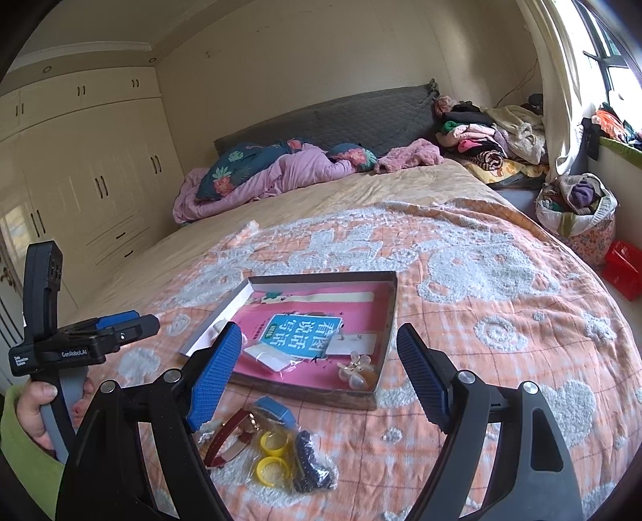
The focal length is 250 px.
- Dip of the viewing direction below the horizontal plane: 26 deg
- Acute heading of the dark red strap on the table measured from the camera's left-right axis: 57 deg
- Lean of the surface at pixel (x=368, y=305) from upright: 88 deg
